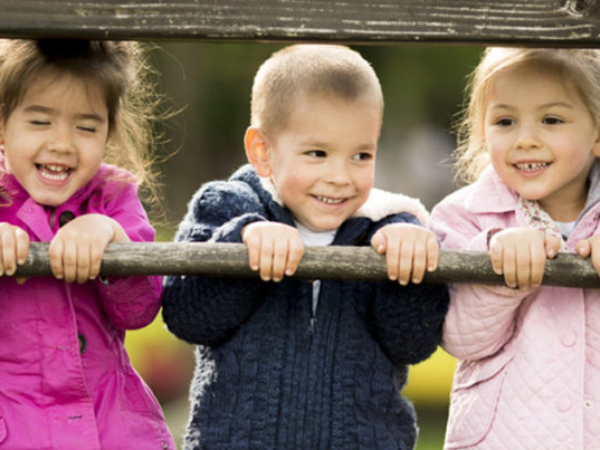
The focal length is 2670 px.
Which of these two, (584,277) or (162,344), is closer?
(584,277)

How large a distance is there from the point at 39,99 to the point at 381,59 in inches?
664

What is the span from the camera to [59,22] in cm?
492

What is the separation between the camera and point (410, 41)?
16.5ft

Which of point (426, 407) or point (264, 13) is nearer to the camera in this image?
point (264, 13)

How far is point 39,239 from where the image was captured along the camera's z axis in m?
5.55

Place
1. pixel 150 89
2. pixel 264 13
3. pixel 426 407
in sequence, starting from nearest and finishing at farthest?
pixel 264 13, pixel 150 89, pixel 426 407

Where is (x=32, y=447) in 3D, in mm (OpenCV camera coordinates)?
(-543, 452, 5422)

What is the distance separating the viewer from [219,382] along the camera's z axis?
5472 mm

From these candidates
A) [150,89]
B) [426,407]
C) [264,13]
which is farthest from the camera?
[426,407]

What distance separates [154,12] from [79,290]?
0.93m

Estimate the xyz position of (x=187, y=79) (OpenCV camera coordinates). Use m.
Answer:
(-0.91, -1.17, 21.57)

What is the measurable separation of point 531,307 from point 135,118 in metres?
1.04

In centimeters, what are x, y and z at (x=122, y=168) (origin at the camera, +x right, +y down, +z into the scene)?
(-40, -13, 602)

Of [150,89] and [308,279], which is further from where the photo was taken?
[150,89]

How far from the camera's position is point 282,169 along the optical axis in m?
5.61

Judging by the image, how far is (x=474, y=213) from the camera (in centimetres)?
584

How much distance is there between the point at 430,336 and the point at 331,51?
703 mm

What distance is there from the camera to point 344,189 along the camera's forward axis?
551 centimetres

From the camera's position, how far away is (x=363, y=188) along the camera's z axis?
552cm

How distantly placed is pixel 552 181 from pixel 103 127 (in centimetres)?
97

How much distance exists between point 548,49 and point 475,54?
14893 mm

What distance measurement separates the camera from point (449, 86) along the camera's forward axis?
22115 mm
